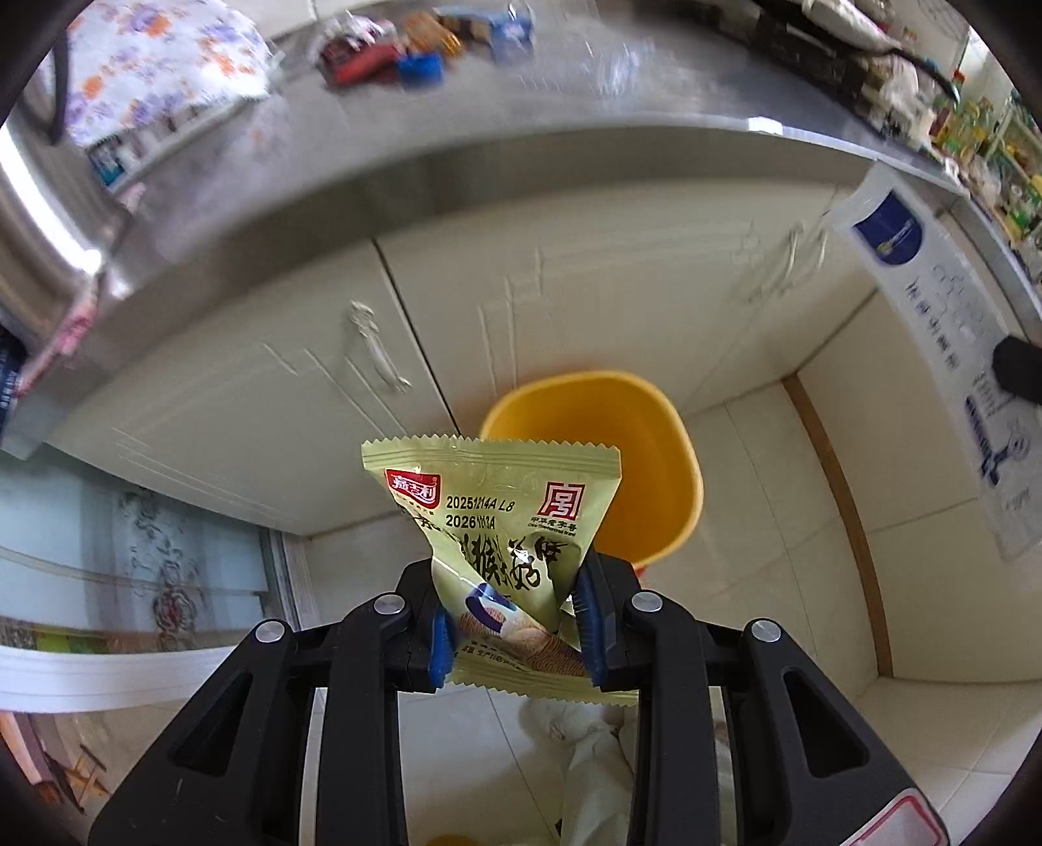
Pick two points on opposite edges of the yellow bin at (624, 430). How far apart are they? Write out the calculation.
Real size ~ 22.3 cm
Opposite edges: (536, 380), (693, 532)
Apparent size = sqrt((693 - 536)**2 + (532 - 380)**2) = 219 px
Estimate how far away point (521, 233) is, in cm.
24.8
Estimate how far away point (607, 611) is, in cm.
7.4
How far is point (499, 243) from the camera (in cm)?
25.1
